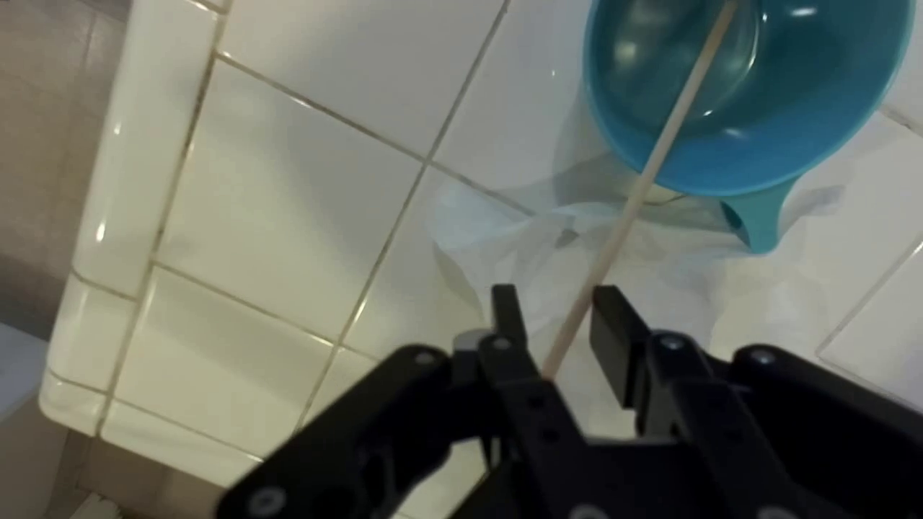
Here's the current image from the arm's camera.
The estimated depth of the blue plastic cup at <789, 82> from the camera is 20cm.
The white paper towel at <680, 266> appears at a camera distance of 23cm.
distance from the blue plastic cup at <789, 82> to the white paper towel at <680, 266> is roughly 8cm
